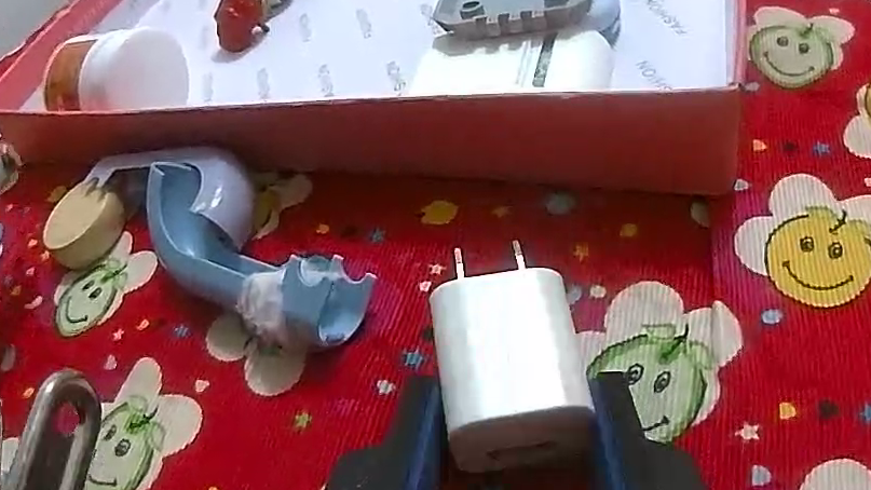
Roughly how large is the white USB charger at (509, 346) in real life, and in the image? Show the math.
Physical size: about 3.5 cm
Endpoints: (500, 271), (525, 465)
Apparent size = sqrt((525 - 500)^2 + (465 - 271)^2) = 196 px
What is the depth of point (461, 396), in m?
0.11
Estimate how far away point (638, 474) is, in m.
0.09
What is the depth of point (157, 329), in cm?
15.6
